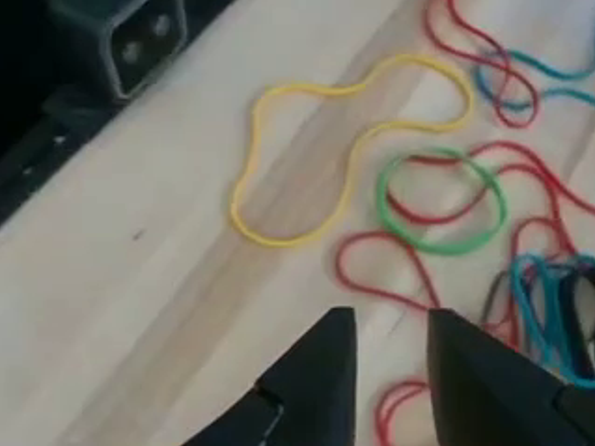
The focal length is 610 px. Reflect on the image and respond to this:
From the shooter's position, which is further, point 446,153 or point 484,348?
point 446,153

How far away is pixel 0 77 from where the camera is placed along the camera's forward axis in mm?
269

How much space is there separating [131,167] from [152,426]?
0.350ft

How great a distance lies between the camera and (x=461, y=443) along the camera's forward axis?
8.5 centimetres

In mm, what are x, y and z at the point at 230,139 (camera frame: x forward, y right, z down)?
(276, -29, -37)

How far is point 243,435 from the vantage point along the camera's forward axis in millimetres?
63

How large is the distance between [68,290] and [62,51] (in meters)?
0.09

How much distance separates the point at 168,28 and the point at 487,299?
0.18 m

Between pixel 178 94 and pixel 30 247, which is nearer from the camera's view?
pixel 30 247

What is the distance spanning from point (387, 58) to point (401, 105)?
0.089 ft

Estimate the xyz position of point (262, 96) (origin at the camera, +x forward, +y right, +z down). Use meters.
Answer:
(0.285, -0.016, -0.059)

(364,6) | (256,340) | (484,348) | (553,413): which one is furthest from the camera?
(364,6)

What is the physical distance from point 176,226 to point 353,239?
0.07m

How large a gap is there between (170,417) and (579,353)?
170 millimetres

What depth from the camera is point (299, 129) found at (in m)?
0.28

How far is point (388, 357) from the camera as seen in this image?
25.1cm

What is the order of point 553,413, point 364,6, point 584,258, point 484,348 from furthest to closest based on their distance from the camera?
point 364,6
point 584,258
point 484,348
point 553,413

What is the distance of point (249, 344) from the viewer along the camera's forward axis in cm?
24.4

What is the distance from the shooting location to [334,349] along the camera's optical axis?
86 millimetres

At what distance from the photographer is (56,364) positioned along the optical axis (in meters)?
0.23

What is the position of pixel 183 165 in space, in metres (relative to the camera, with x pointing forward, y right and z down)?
(0.268, -0.048, -0.025)

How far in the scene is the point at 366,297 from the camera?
0.26m
